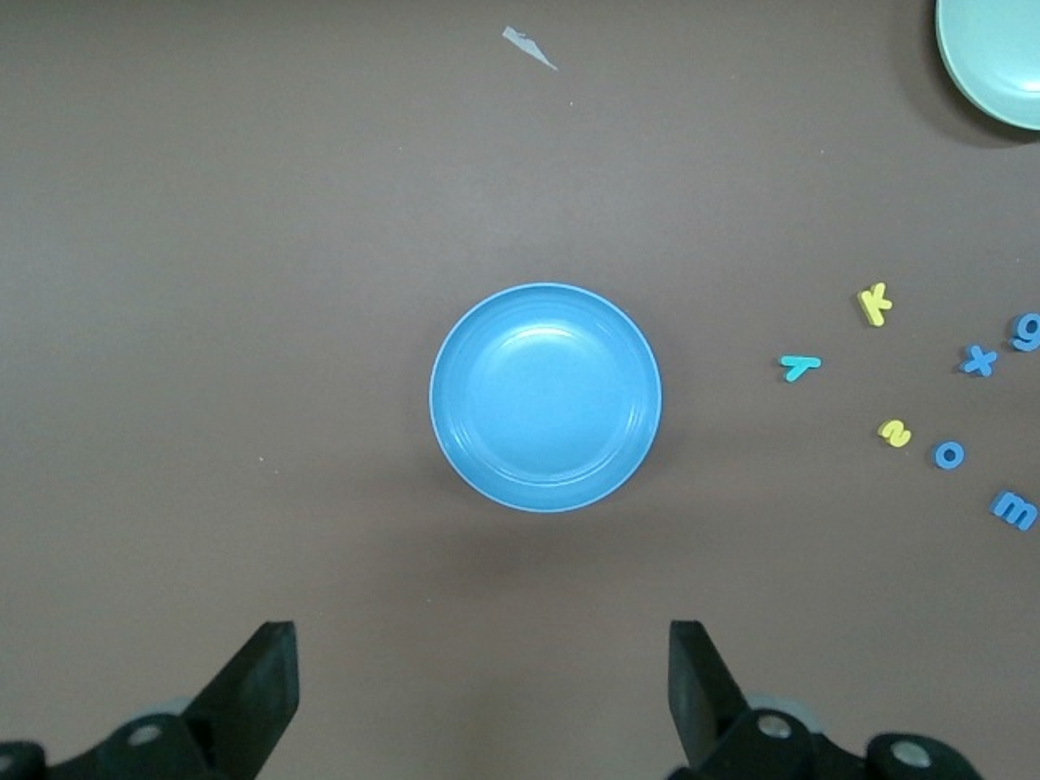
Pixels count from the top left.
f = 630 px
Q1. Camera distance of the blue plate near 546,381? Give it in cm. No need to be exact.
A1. Looks like 55 cm.

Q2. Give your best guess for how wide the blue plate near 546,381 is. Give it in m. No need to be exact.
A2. About 0.20 m across.

